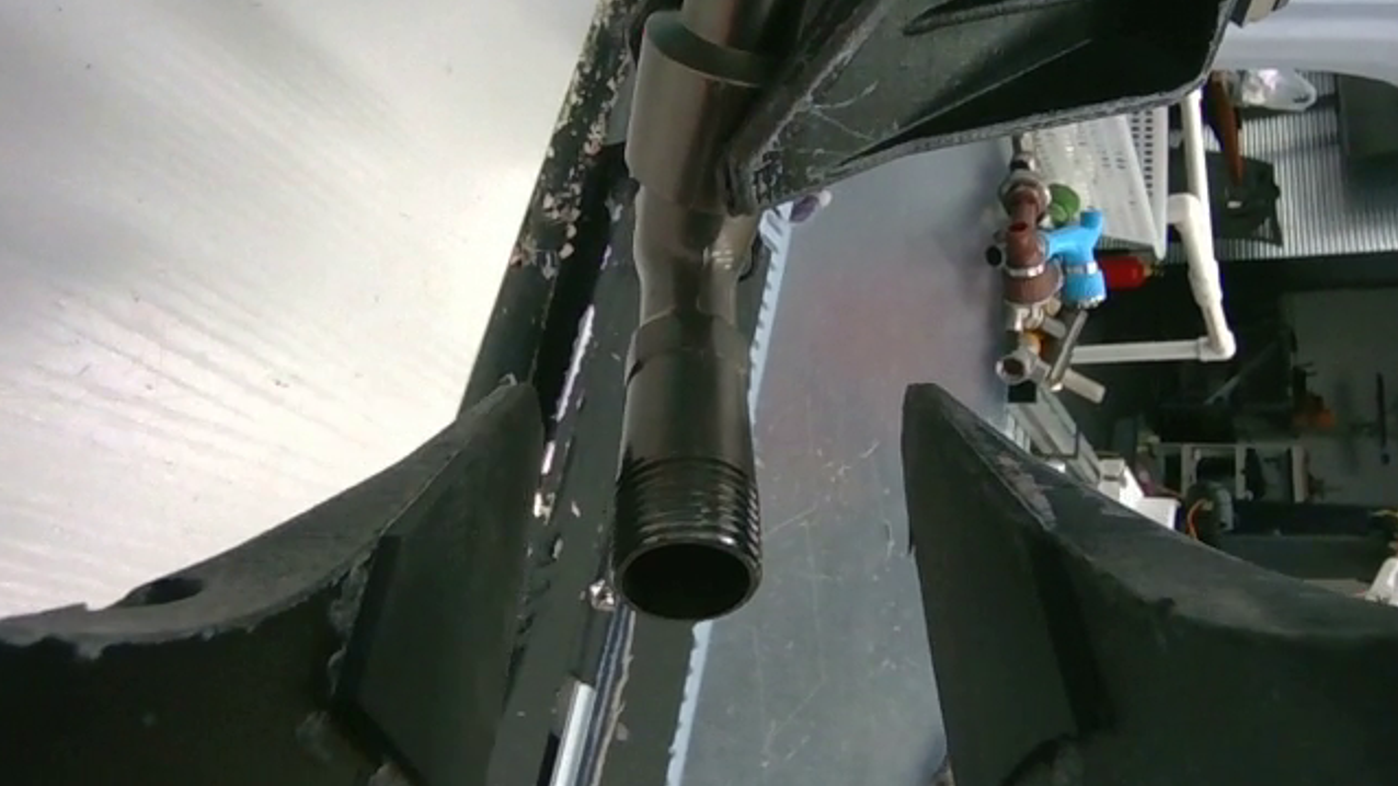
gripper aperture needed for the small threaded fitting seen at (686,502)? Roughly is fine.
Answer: 2 cm.
